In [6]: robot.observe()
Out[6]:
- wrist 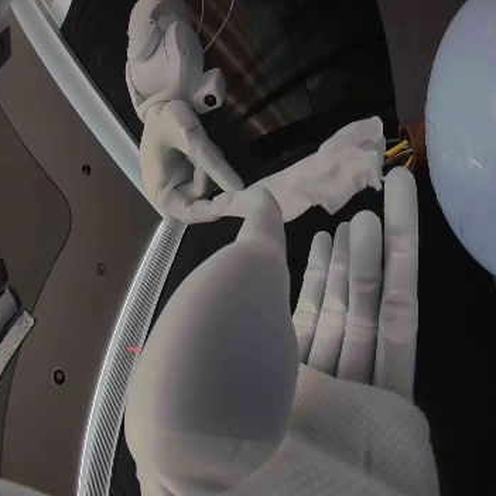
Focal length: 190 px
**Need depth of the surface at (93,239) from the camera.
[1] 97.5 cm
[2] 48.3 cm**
1

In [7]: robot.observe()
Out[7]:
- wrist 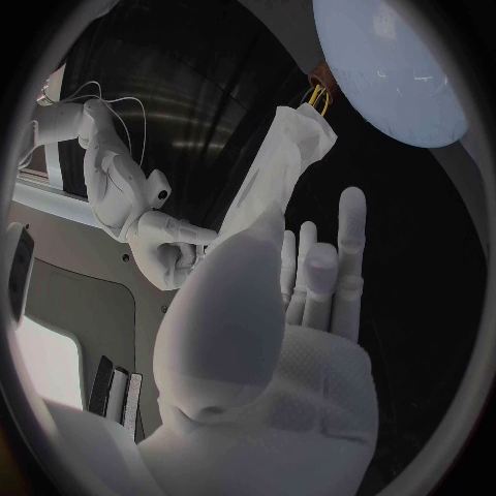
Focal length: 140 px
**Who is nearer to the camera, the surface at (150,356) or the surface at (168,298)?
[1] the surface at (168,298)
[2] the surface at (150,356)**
2

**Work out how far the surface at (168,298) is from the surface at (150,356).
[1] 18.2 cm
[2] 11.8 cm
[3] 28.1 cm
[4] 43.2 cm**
4

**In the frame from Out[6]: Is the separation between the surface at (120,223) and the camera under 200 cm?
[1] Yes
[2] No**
1

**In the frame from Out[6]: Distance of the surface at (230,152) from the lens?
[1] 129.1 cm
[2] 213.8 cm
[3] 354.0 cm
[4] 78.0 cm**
1

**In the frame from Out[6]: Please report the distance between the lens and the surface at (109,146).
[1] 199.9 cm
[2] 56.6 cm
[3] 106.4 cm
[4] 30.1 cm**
3

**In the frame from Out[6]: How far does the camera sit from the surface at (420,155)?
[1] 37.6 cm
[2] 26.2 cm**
2

